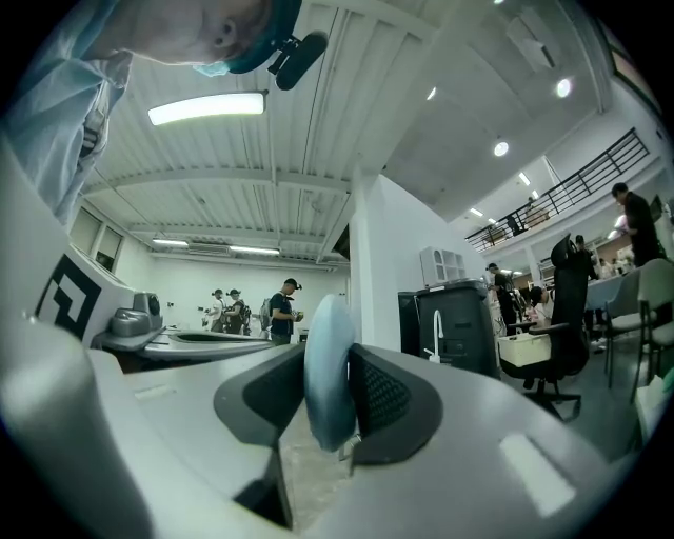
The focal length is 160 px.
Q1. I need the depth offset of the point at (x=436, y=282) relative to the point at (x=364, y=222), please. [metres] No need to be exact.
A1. About 0.8 metres.

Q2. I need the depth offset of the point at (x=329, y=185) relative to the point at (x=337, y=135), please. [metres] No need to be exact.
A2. About 0.6 metres.

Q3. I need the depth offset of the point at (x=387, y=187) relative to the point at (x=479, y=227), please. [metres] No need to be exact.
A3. About -1.9 metres.

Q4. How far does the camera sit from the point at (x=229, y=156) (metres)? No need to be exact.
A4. It's about 1.5 metres away.

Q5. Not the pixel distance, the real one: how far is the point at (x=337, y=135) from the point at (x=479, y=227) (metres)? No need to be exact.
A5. Around 6.6 metres, point to point.

